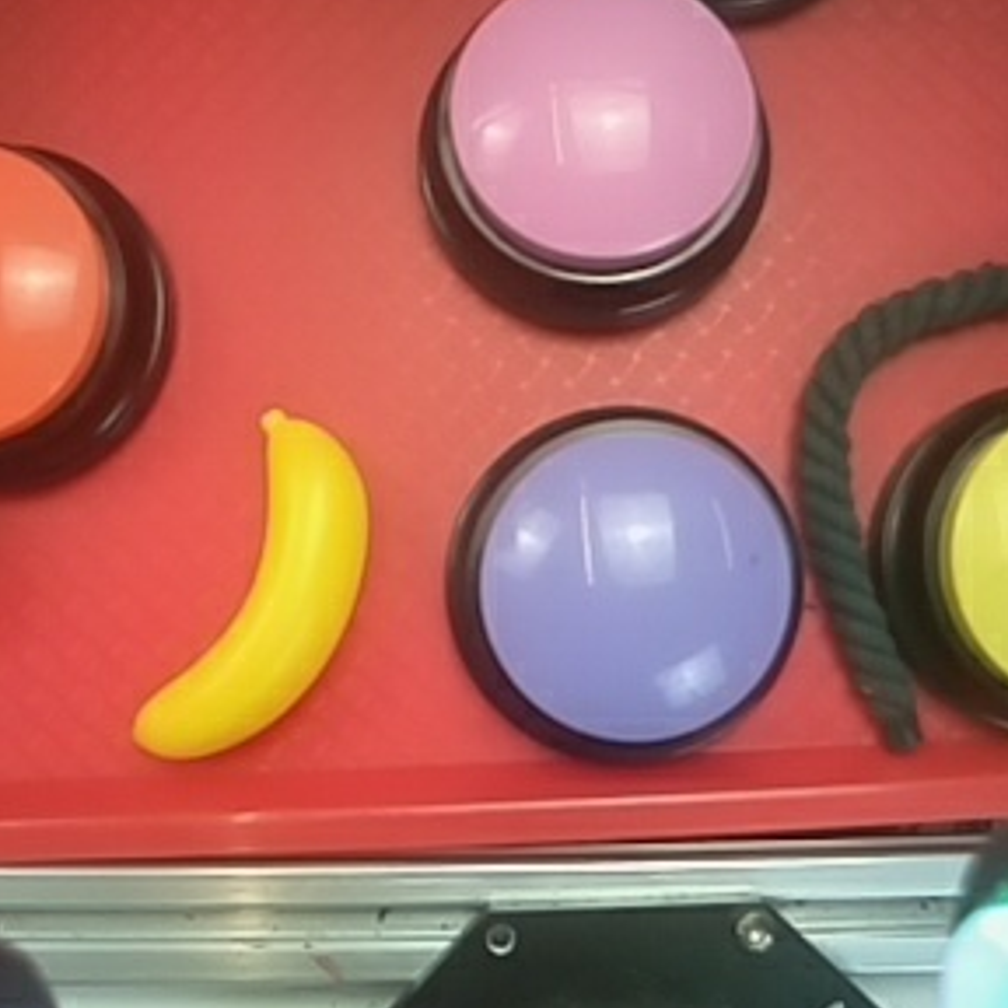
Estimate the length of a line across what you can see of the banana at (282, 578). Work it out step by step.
True span ≈ 8.6 cm
Opposite edges: (206, 758), (340, 442)
Span in pixels = √((340 - 206)² + (758 - 442)²) = 343 px
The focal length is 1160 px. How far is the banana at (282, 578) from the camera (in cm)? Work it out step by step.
Depth = focal length × true span / span in pixels = 1160 × 8.6 / 343 = 29.1 cm
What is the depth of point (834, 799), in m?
0.29
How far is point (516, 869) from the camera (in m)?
0.29
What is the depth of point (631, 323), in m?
0.30
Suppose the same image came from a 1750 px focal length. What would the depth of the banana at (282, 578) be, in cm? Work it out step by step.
Depth = focal length × true span / span in pixels = 1750 × 8.6 / 343 = 43.9 cm
